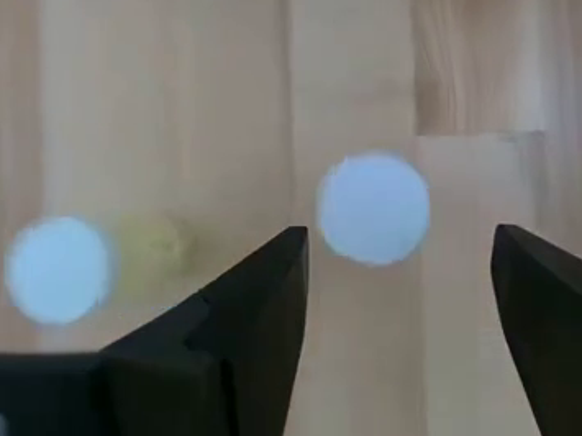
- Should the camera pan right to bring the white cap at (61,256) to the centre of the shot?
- No
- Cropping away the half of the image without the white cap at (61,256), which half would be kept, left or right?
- Left
